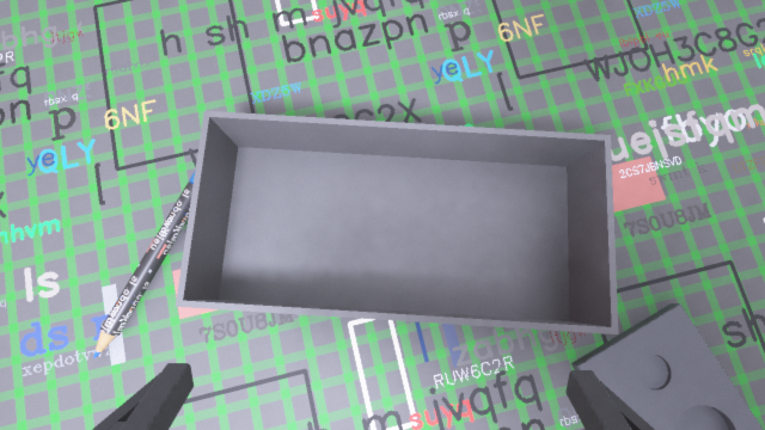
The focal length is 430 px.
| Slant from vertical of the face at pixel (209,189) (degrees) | 0 deg |
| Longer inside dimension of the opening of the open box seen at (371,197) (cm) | 22 centimetres |
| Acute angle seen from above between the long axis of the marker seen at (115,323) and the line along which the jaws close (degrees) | 65 deg |
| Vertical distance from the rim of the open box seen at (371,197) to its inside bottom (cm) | 5 centimetres |
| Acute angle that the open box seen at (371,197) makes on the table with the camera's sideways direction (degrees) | 4 deg |
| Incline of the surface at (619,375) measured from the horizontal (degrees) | 0 deg |
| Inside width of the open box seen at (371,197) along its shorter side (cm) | 10 centimetres |
